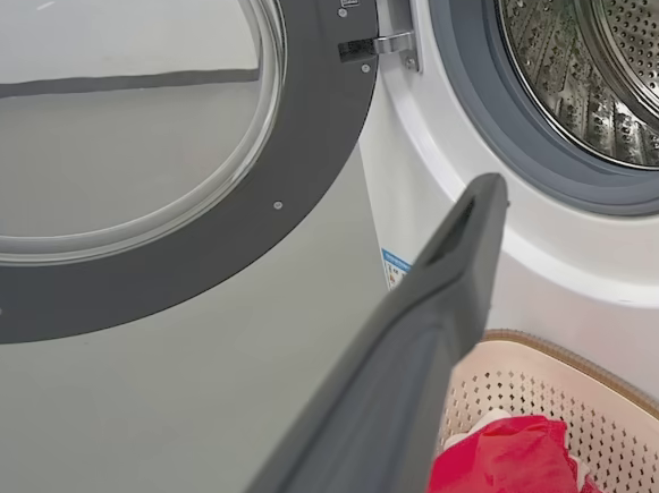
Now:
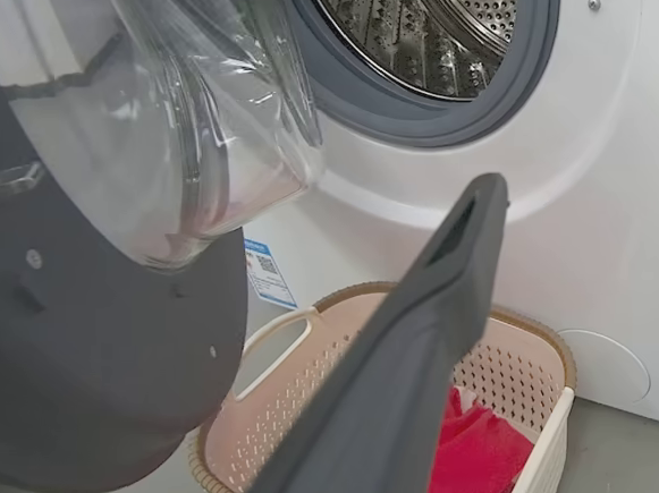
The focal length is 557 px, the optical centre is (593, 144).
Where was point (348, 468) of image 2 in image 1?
on the gripper
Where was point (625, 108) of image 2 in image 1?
out of view
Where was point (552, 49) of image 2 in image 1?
out of view
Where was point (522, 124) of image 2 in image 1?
out of view
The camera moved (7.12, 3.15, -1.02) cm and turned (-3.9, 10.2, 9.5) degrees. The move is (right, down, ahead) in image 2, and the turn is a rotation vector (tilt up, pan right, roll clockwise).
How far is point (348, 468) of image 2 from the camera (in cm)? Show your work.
Same point in image 1: it moves with the camera, so can't triangulate
Depth by eye ≈ 5.6 cm
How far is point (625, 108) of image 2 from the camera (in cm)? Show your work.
Same point in image 1: out of view, so can't triangulate
Depth by eye ≈ 39.6 cm
